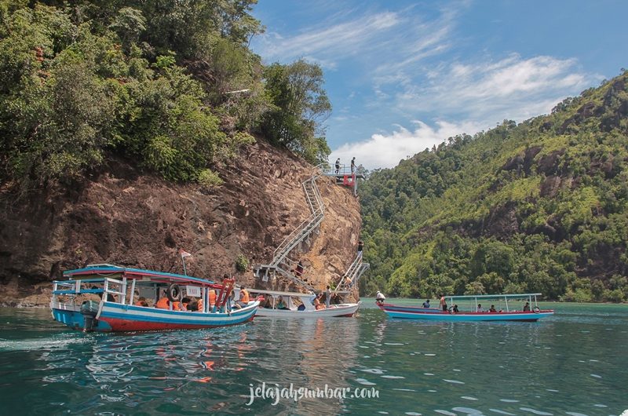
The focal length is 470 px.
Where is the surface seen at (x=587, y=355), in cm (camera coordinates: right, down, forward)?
(1103, 594, 1889)

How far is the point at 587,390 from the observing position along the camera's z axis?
12.0m

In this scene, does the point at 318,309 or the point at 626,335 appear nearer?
the point at 626,335

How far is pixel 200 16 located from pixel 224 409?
39642 millimetres

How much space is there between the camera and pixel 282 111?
47.8 metres

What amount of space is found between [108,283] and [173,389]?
12104mm

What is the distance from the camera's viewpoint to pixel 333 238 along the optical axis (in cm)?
4488

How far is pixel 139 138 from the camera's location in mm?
31672

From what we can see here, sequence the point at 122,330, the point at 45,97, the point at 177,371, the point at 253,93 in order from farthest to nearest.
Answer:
the point at 253,93 > the point at 45,97 > the point at 122,330 > the point at 177,371

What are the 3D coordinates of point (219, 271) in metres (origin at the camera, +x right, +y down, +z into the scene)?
(-6.69, 4.47, 33.12)

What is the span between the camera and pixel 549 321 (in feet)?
136

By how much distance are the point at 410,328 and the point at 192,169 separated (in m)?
18.9

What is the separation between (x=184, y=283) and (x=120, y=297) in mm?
3799

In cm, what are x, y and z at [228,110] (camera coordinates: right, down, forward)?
(-749, -860, 4122)

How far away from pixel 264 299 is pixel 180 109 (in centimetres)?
1500

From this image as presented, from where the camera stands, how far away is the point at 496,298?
42.1 meters

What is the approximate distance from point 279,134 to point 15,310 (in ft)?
97.9

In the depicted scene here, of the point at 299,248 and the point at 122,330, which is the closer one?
the point at 122,330

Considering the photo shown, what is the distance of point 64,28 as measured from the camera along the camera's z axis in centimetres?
3127

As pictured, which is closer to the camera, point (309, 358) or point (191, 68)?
point (309, 358)

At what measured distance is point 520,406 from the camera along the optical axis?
33.2 feet

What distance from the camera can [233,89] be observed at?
139 ft

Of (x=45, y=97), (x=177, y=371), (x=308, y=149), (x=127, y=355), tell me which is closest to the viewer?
(x=177, y=371)
